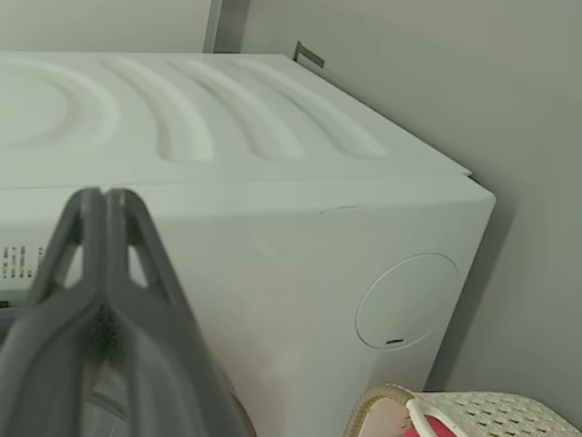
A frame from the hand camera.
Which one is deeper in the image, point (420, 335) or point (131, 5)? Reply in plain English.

Point (131, 5), by depth.

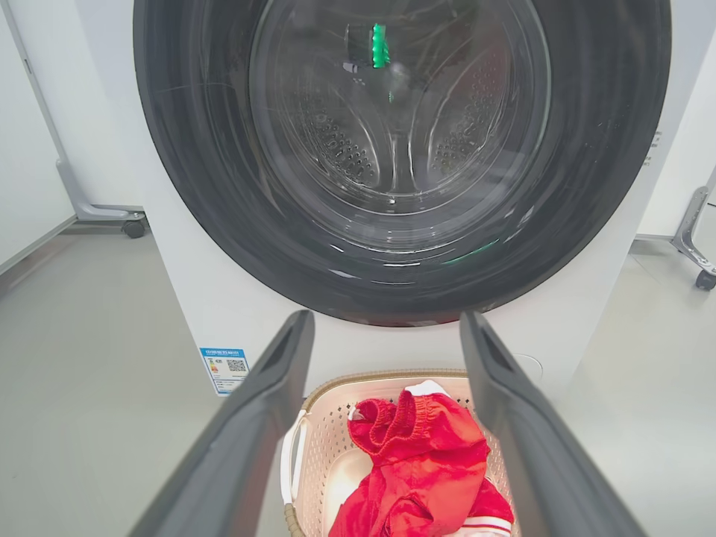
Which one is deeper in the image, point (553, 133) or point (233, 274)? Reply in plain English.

Point (233, 274), by depth.

